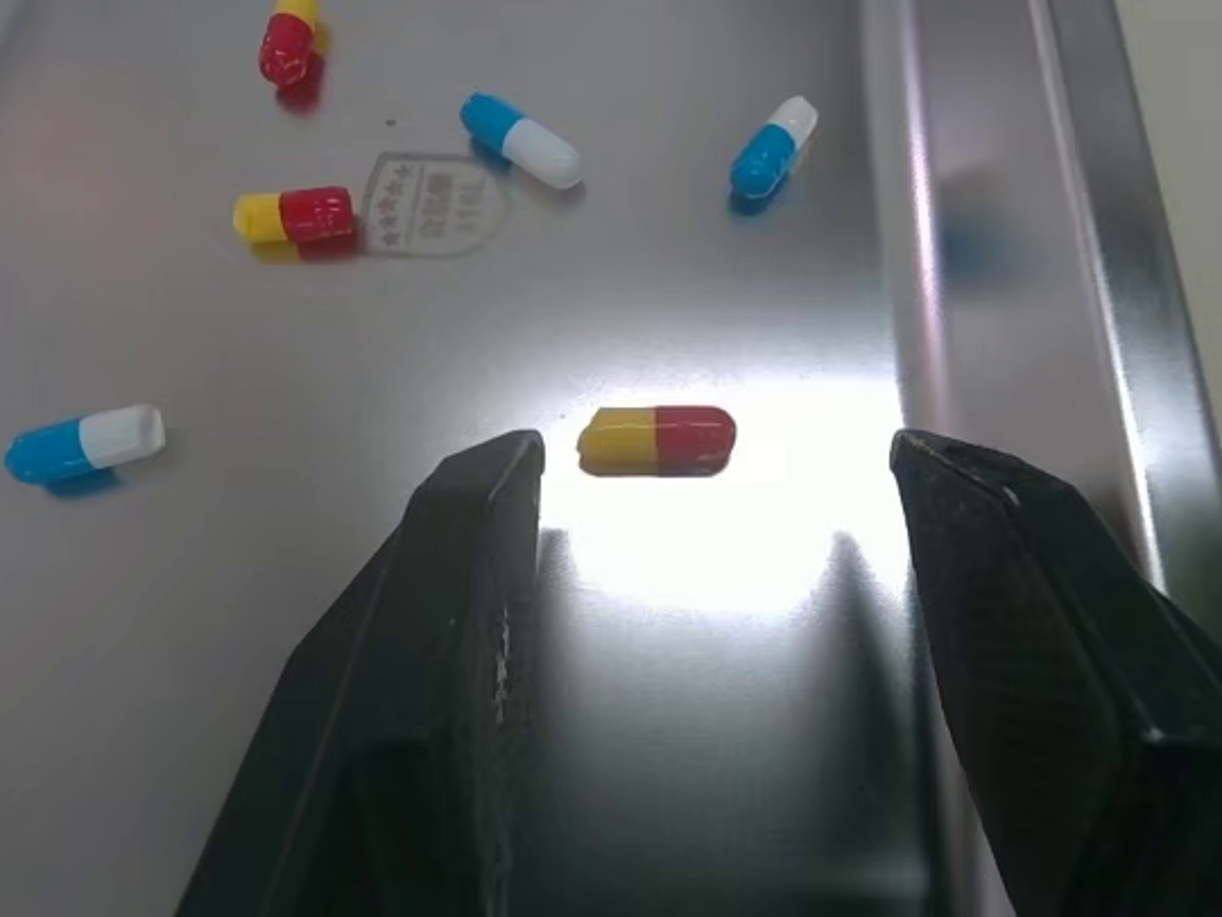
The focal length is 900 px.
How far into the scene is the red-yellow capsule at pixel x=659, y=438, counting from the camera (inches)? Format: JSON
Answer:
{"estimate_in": 4.7}
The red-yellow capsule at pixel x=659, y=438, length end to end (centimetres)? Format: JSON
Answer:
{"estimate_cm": 2.1}
